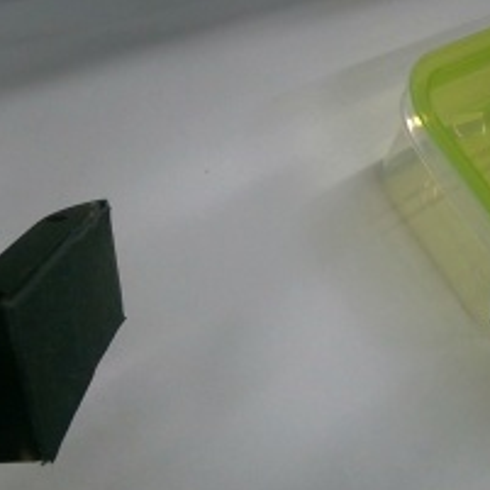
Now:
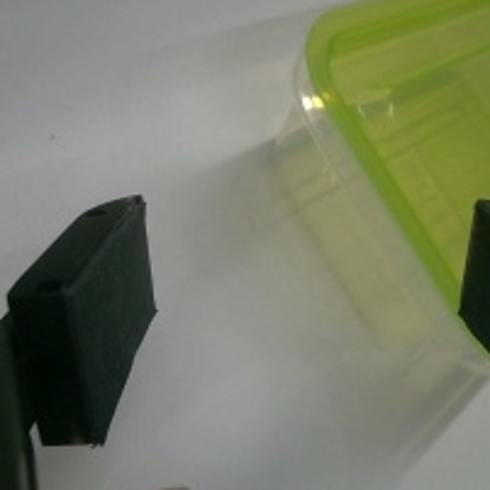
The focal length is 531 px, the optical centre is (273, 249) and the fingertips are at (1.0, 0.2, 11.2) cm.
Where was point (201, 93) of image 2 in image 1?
[320, 126]
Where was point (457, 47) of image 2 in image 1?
out of view
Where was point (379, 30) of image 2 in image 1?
[475, 60]
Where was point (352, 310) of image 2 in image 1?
[458, 305]
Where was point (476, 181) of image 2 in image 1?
out of view
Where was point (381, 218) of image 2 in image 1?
[482, 219]
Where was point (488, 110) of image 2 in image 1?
out of view
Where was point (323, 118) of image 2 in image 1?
[424, 138]
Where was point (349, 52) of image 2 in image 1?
[448, 81]
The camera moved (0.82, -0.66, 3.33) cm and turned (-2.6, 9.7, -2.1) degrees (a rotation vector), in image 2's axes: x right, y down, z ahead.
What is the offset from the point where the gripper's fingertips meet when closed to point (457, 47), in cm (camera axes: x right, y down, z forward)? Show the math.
Match in image 1: out of view, so can't triangulate
Depth by eye ≈ 18.5 cm
Right of the camera = (x − centre x) × depth ÷ focal length = (457 − 273) × 18.5 ÷ 531 = 6.4 cm
Down from the camera = (y − centre y) × depth ÷ focal length = (47 − 249) × 18.5 ÷ 531 = -7.0 cm
Offset = (right, down, depth) − fingertips = (6.4, -7.0, 18.5) − (1.0, 0.2, 11.2) = (5.4, -7.2, 7.3) cm
Between the fingers? no
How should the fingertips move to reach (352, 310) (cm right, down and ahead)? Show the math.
Match in image 1: (458, 305)
Lens distortion: small
Corrected for the turn = (458, 305) rotated by (2.6, -9.7, 2.1) degrees = (360, 284)
Shift in y = 284 − 310 = -26 px
Pixels from centre = 284 − 249 = 35 px
Depth = (focal length × move down − pixels from centre × move ahead) ÷ shift = (531 × (-0.66) − 35 × 3.33) ÷ (-26) = (-350.46 − 116.55) ÷ (-26) = -467.01 ÷ (-26) = 18.0 cm
Right of the camera = (x − centre x) × depth ÷ focal length = (352 − 273) × 18.0 ÷ 531 = 2.7 cm
Down from the camera = (y − centre y) × depth ÷ focal length = (310 − 249) × 18.0 ÷ 531 = 2.1 cm
Offset = (right, down, depth) − fingertips = (2.7, 2.1, 18.0) − (1.0, 0.2, 11.2) = (1.7, 1.9, 6.8) cm
Between the fingers? no
